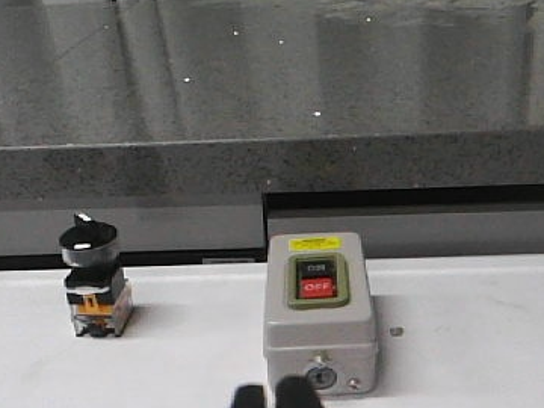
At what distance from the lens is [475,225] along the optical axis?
49.2 centimetres

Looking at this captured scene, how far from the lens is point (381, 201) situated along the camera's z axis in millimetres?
495

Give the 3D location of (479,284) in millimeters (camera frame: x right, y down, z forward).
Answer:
(133, 52, 470)

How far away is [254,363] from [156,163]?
0.15 meters

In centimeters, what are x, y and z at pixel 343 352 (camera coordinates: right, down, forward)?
(3.6, 7.4, 36.4)

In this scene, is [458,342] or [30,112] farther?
[30,112]

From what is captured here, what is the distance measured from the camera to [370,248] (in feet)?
1.67

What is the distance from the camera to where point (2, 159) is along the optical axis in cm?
50.0

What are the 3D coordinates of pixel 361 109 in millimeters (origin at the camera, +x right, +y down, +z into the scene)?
(63, -66, 519)

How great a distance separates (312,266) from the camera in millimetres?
405

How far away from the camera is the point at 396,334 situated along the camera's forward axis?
0.42 m

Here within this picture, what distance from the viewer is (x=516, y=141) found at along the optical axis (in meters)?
0.46

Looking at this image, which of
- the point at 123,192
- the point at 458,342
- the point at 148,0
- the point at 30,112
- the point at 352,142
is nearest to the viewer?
the point at 458,342

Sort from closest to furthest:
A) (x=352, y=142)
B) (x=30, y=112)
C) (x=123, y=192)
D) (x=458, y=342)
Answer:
(x=458, y=342)
(x=352, y=142)
(x=123, y=192)
(x=30, y=112)

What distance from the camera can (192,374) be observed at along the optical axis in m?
0.41

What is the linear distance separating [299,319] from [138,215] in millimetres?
192

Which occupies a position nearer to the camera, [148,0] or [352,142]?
[352,142]

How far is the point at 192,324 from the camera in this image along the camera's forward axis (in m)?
0.46

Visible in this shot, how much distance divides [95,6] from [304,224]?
0.68 metres

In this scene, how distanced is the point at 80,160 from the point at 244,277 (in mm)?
134

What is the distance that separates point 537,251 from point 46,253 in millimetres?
348

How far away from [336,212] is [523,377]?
169mm
